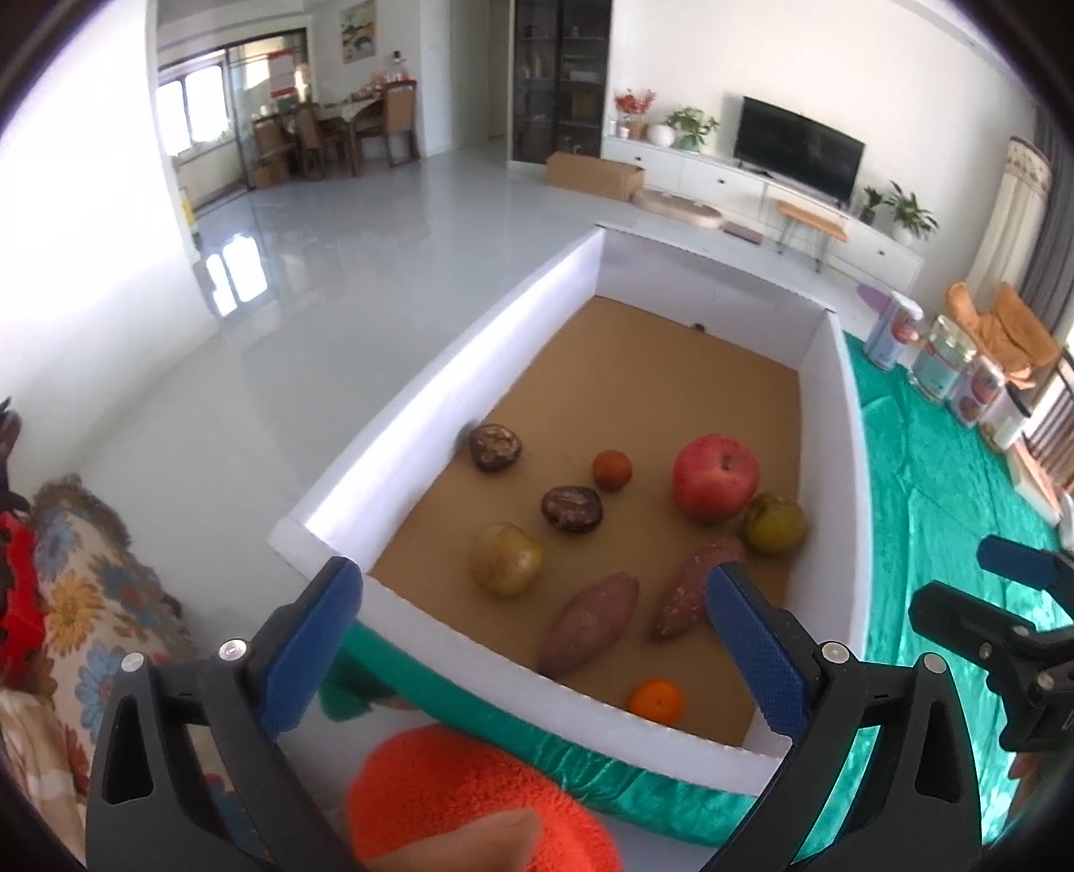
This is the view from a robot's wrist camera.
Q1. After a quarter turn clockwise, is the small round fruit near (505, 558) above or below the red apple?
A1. above

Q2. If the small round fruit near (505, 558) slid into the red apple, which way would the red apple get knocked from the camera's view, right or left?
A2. right

